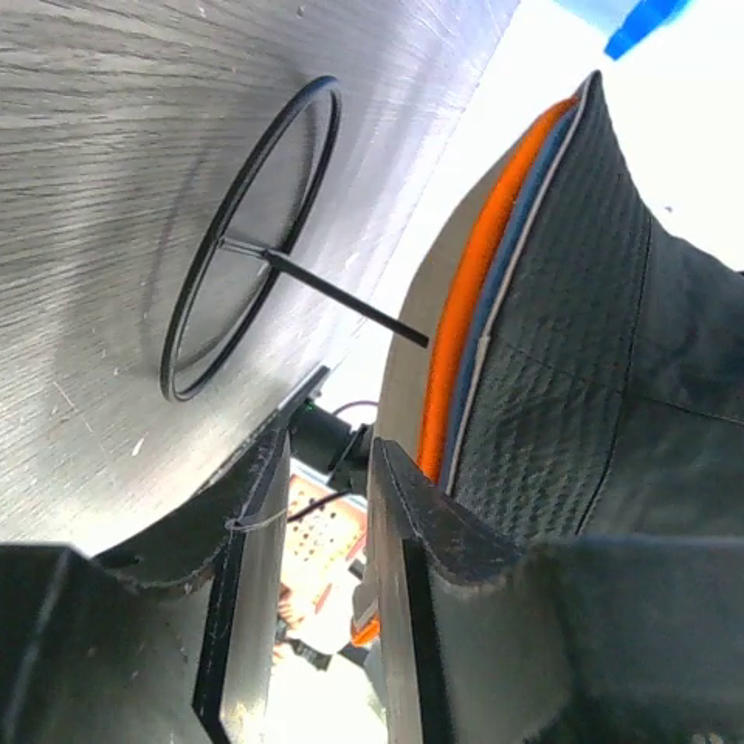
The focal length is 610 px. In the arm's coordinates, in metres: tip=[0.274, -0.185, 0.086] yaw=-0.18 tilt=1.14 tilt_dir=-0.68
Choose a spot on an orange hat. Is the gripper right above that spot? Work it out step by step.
Orange hat: at (458, 320)
Spot straight below the gripper: (60, 299)
Gap right in the image: about 0.053 m
Gap up in the image: about -0.022 m
Image right, in the arm's axes = (cos(yaw), sin(yaw)) = (cos(-0.18), sin(-0.18)) = (0.984, -0.179)
Image up, in the arm's axes = (-sin(yaw), cos(yaw)) = (0.179, 0.984)
Move = gap right * image right + gap up * image up = 0.053 * (0.984, -0.179) + (-0.022) * (0.179, 0.984) = (0.048, -0.031) m
New position = tip + move = (0.274, -0.185) + (0.048, -0.031) = (0.322, -0.216) m
Length of the move = sqrt(0.048^2 + (-0.031)^2) = 0.057 m
Lined up (within 0.02 m)? 0.057 >= 0.02, so no
